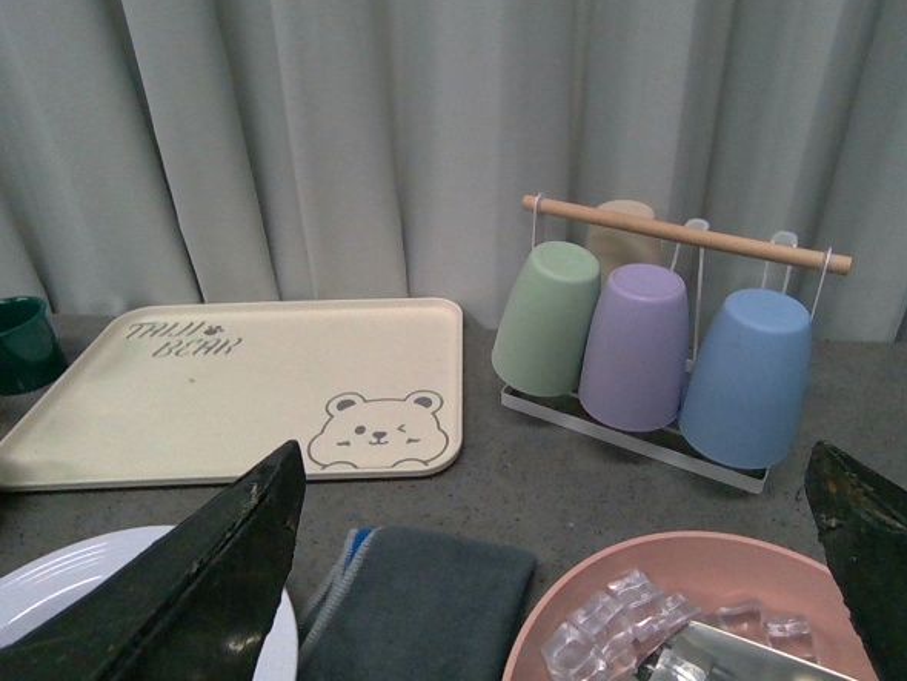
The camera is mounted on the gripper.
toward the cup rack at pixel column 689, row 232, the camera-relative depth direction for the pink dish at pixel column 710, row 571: farther
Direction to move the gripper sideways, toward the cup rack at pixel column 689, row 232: right.
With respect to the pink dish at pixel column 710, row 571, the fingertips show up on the left side of the frame.
